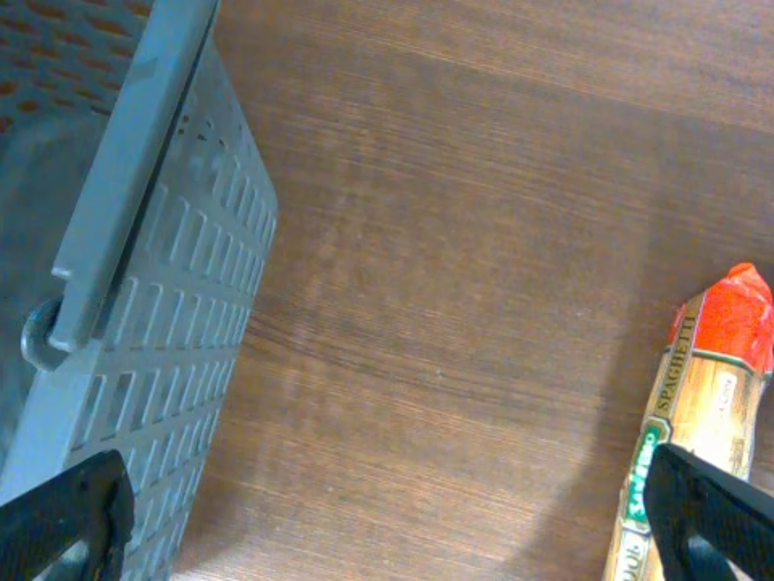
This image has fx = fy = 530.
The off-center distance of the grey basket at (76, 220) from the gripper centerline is 3.5 in left.
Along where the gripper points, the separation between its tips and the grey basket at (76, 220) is 2.8 in.
